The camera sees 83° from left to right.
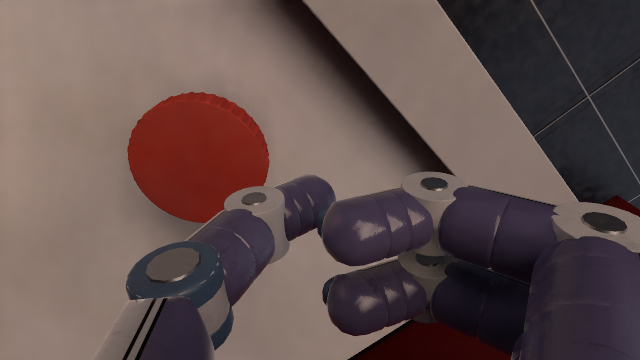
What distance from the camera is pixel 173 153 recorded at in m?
0.313

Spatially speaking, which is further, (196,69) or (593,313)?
(196,69)

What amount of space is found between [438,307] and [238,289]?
0.051 m

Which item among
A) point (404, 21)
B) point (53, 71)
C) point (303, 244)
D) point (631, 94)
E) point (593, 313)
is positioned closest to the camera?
point (593, 313)

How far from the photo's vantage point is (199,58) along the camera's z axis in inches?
13.96

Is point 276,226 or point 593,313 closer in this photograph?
point 593,313

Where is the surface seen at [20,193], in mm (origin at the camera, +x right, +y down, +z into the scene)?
(-347, 16, 416)

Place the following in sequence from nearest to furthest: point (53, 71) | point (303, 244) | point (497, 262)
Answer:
point (497, 262) → point (53, 71) → point (303, 244)

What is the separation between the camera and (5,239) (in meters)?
0.445

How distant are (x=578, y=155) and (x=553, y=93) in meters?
0.325

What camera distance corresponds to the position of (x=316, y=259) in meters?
0.474

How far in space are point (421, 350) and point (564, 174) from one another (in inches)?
42.15

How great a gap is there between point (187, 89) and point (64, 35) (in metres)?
0.119

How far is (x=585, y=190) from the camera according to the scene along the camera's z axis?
5.278 ft

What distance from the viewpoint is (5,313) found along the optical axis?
50.0cm

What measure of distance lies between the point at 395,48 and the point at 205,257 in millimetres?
276

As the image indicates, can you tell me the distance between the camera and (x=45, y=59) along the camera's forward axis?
35.1 cm

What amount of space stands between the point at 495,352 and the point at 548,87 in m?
1.118

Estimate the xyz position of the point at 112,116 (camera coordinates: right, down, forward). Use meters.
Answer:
(-0.219, -0.067, 0.378)

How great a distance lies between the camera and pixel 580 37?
131.0cm

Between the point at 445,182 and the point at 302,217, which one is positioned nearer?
the point at 445,182

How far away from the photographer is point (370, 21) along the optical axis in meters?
0.298

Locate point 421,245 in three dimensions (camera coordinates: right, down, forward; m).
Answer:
(0.024, 0.016, 0.086)
